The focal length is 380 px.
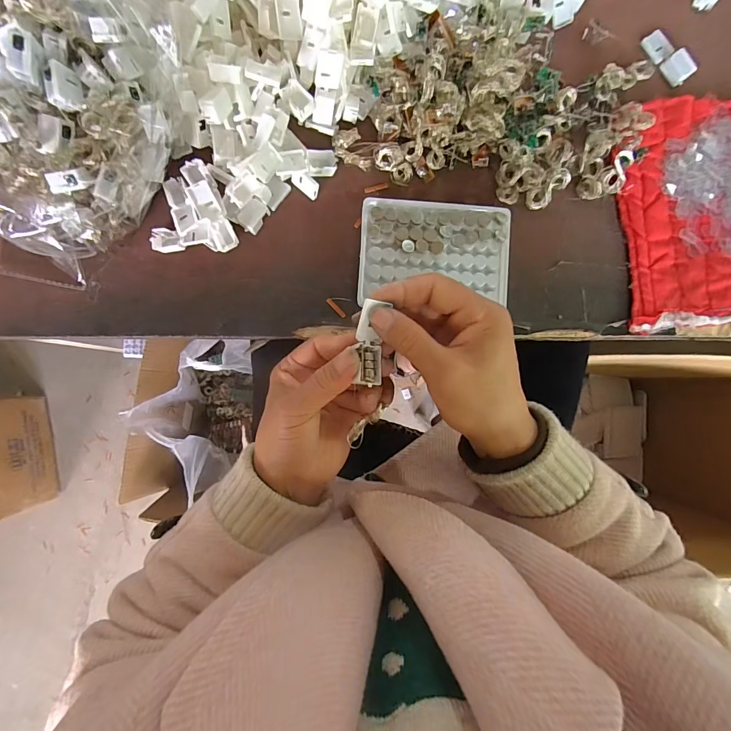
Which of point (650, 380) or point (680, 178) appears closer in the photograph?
point (680, 178)

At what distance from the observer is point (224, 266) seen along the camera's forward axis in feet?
1.117

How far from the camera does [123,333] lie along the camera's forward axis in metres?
0.338

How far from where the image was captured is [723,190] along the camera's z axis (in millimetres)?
360

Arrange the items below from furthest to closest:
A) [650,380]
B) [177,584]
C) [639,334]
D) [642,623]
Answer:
[650,380] → [639,334] → [177,584] → [642,623]

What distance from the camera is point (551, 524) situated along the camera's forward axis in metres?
0.271

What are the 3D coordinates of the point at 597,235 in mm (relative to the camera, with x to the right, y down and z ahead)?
(218, -122, 359)

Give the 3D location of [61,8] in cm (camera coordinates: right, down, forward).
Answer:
(-20.8, -24.5, 26.2)

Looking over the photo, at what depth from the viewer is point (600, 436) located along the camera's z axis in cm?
97.0

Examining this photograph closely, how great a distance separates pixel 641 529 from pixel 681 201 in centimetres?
30.0

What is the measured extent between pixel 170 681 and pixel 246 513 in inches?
3.74

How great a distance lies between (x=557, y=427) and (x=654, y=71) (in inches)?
14.55

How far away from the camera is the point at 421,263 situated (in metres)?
0.337

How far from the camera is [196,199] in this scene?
12.58 inches

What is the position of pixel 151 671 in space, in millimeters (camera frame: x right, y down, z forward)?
(-106, 152, 190)

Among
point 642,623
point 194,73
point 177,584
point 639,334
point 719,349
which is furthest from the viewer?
point 719,349

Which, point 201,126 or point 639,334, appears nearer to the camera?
point 201,126

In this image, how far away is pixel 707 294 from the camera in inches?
14.07

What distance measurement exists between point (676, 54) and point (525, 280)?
260 mm

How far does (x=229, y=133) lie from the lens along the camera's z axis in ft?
1.061

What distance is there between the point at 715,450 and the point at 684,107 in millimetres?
740

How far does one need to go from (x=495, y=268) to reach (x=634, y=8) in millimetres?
303

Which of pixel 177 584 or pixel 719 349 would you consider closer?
pixel 177 584
